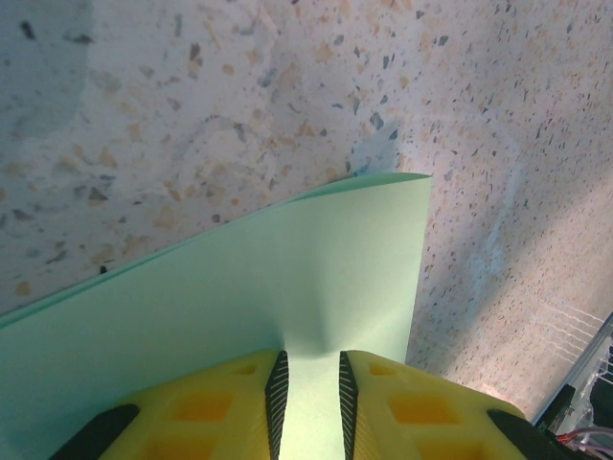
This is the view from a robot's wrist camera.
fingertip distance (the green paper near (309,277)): 0.9 in
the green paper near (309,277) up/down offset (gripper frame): up by 0.9 in
